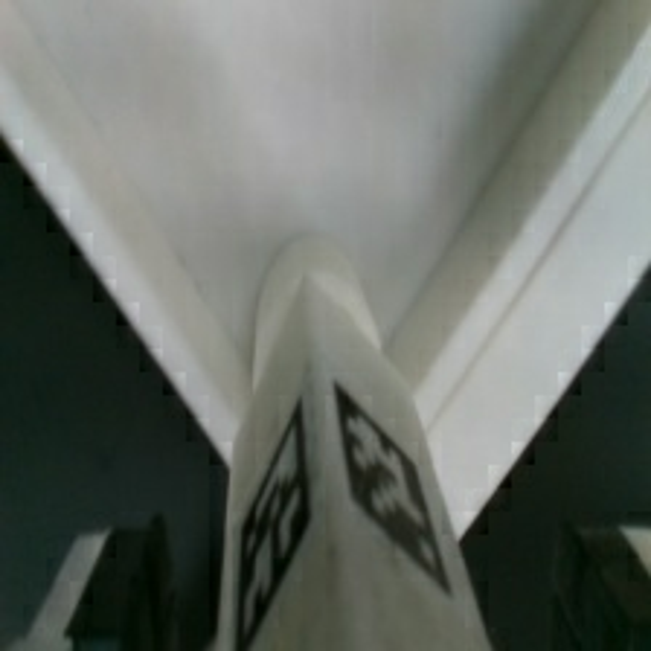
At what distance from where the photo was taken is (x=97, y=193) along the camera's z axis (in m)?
0.11

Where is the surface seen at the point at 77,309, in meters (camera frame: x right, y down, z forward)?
(-0.074, -0.002, 0.135)

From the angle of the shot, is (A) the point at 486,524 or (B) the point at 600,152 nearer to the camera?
(B) the point at 600,152

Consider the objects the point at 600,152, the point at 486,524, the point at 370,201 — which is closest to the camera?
the point at 600,152

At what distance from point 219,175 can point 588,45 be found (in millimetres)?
106

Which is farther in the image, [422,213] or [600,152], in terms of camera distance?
[422,213]

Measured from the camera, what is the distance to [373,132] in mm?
133

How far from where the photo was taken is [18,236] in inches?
5.11

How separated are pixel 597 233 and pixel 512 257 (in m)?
0.02

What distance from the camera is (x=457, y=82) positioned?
133mm

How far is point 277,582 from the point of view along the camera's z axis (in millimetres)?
67

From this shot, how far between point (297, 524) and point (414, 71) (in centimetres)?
9.1

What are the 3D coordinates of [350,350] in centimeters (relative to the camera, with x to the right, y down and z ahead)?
(0.4, 0.3, 8.6)

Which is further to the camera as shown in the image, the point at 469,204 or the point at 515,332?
the point at 469,204

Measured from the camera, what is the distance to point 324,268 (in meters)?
0.13

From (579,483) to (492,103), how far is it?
0.08 meters

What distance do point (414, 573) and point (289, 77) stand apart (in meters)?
0.09

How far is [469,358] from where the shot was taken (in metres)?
0.12

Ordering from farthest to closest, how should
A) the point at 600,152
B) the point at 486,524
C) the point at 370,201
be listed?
the point at 486,524 > the point at 370,201 > the point at 600,152

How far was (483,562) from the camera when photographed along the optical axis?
0.16 metres

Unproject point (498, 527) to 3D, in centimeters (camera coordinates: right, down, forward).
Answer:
(5.9, 4.1, 16.2)

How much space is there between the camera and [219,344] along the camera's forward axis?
130mm
